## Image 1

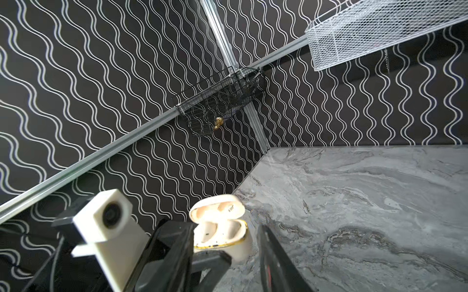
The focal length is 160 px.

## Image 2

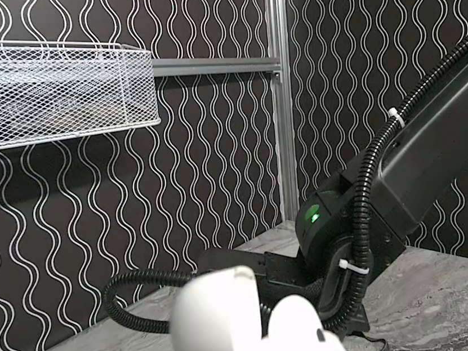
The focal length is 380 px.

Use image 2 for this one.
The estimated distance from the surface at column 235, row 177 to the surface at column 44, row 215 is 41.0 centimeters.
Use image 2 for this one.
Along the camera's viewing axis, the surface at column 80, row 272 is 71.7 centimeters out.
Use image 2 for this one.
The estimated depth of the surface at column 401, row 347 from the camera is 49.9 centimeters.
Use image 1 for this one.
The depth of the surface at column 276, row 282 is 6.7 centimeters.
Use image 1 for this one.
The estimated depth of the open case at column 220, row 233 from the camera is 14.0 centimeters.
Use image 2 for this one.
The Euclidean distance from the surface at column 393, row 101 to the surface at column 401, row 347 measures 49.3 centimeters.
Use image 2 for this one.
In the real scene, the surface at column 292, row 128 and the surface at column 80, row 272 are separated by 59.3 centimeters, point to point.
